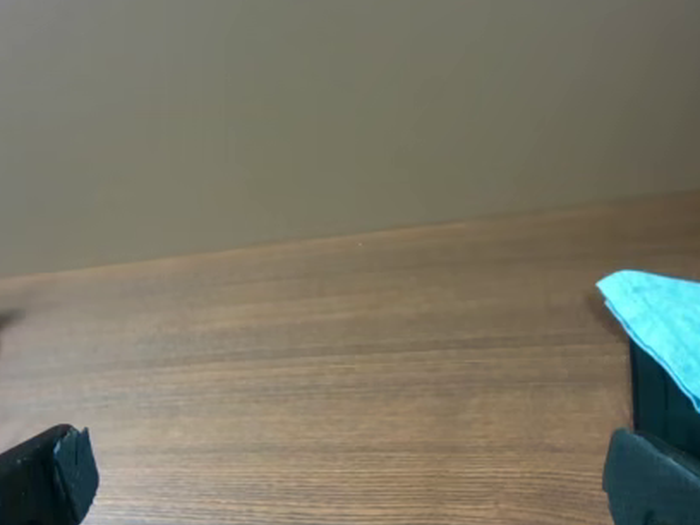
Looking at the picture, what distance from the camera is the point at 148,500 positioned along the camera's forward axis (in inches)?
13.68

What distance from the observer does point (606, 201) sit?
0.576 m

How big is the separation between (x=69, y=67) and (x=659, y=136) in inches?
24.46

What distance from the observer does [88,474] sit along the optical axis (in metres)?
0.098

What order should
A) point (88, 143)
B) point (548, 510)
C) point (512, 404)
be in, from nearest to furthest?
1. point (548, 510)
2. point (512, 404)
3. point (88, 143)

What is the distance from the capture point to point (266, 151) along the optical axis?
61.5 centimetres

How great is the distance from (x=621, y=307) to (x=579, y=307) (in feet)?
0.130

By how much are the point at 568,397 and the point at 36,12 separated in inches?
24.63

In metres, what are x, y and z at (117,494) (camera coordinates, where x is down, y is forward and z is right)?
(0.149, 0.358, -0.149)

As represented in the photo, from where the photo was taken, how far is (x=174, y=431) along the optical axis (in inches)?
15.79

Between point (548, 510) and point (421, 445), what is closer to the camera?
point (548, 510)

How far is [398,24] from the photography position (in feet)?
1.730

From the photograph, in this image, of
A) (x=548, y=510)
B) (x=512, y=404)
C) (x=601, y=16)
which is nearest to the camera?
(x=548, y=510)

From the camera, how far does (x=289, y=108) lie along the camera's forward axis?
1.926ft

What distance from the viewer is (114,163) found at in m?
0.654

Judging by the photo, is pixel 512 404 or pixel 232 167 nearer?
pixel 512 404

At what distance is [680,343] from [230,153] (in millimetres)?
471

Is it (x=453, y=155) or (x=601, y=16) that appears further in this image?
(x=453, y=155)

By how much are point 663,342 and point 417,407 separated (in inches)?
6.41

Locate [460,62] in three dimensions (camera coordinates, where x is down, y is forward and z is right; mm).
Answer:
(-194, 536, 108)

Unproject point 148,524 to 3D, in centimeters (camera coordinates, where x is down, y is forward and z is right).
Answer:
(15.5, 33.1, -11.9)

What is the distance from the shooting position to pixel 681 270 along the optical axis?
44.1 cm

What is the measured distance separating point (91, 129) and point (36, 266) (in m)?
0.235
